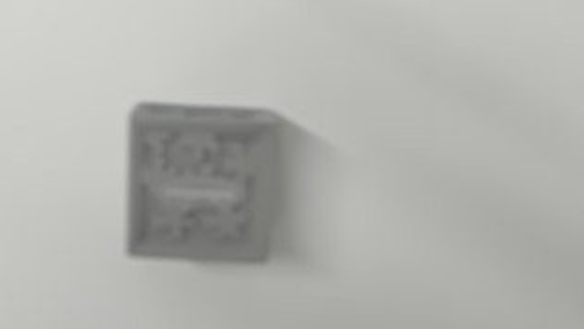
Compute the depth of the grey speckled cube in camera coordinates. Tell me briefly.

13.7 inches or so.

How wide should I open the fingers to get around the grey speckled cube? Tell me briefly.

Just about 2.1 inches.

